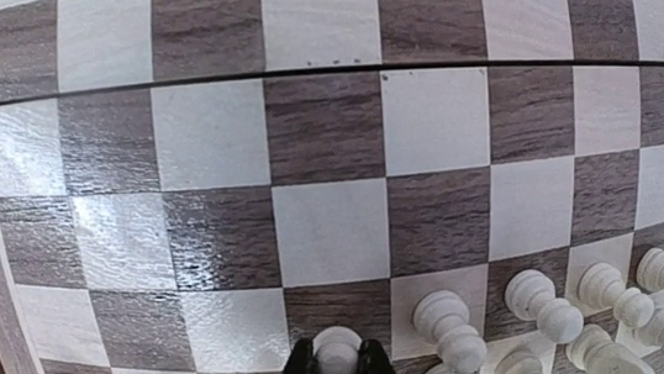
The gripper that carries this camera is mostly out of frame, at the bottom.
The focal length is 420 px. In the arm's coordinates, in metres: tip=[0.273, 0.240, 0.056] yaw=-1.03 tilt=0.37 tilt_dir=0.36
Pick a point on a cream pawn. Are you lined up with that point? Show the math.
Cream pawn: pixel (337, 342)
Going straight down, the gripper lands at: (337, 359)
Offset right in the picture ≈ 0.000 m
Offset up in the picture ≈ 0.008 m
Picture right, in the arm's axes = (cos(yaw), sin(yaw)) = (cos(-1.03), sin(-1.03)) = (0.515, -0.857)
Picture up, in the arm's axes = (-sin(yaw), cos(yaw)) = (0.857, 0.515)
Move = offset right × picture right + offset up × picture up = 0.000 × (0.515, -0.857) + 0.008 × (0.857, 0.515) = (0.007, 0.004) m
New position = tip + move = (0.273, 0.240) + (0.007, 0.004) = (0.280, 0.244) m
Distance to move = √(0.007² + 0.004²) = 0.008 m
Lined up (within 0.02 m)? 0.008 < 0.02, so yes
